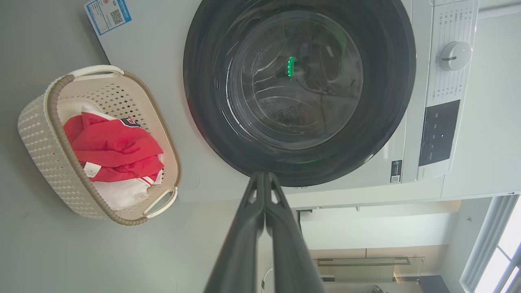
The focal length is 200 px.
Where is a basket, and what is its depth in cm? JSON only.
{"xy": [102, 84], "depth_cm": 37.4}
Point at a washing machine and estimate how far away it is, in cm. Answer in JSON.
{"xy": [308, 88], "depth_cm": 44.5}
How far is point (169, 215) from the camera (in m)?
0.62
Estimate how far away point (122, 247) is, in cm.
45.7
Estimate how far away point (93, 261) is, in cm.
39.1
